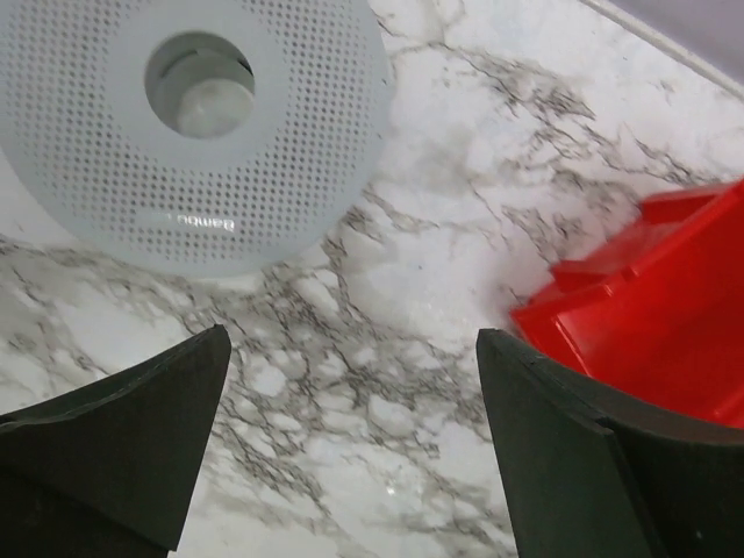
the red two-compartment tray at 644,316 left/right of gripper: right
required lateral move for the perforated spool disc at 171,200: left
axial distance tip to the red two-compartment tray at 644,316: 12.7 cm
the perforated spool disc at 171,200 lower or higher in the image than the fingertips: higher
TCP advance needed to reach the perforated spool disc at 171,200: 10.2 cm
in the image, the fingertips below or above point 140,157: below
